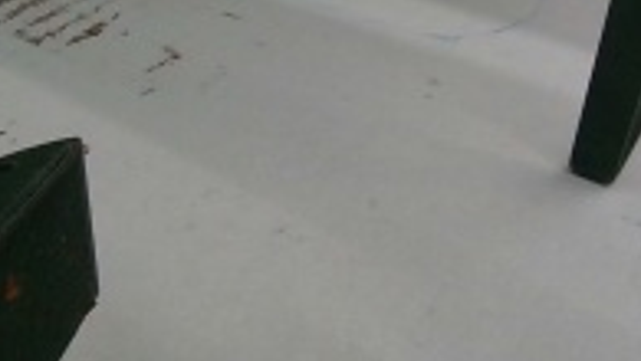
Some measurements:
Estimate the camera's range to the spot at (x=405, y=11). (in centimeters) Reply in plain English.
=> In this image, the depth of the spot at (x=405, y=11) is roughly 24.9 cm.
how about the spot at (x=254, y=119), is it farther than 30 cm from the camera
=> No.
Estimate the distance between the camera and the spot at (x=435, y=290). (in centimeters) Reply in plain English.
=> The camera sees the spot at (x=435, y=290) at a depth of 15.3 cm.
